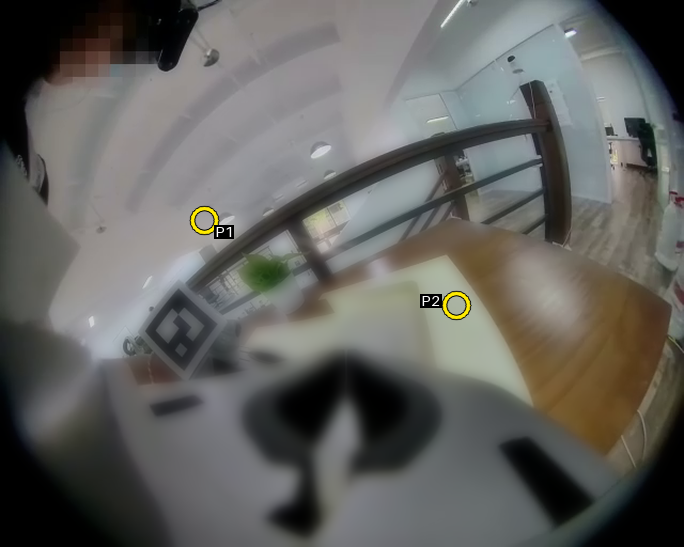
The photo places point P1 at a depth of 3886 mm.
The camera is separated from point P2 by 147 mm.
